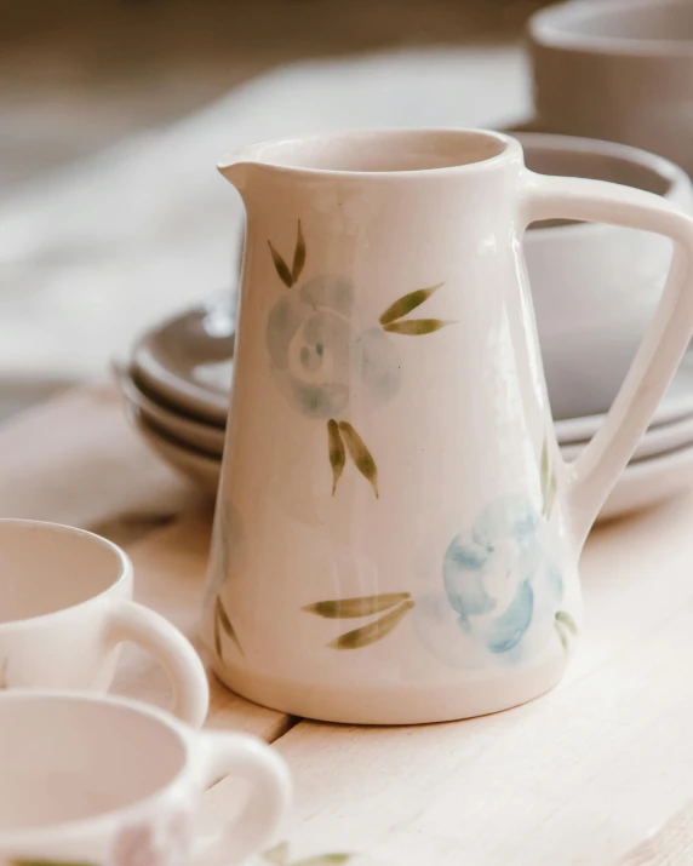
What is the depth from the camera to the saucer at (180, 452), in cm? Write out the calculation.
Edge pixels: (133, 423), (219, 479)
Physical size across the view ≈ 3.9 cm
Apparent size = √((219 - 133)² + (479 - 423)²) = 103 px
Focal length ≈ 2940 px
Depth = focal length × physical size / apparent size = 2940 × 3.9 / 103 = 111.3 cm
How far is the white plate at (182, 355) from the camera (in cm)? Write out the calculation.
Edge pixels: (223, 297), (223, 427)
Physical size across the view ≈ 5.2 cm
Apparent size = 427 - 297 = 130 px
Depth = focal length × physical size / apparent size = 2940 × 5.2 / 130 = 117.6 cm
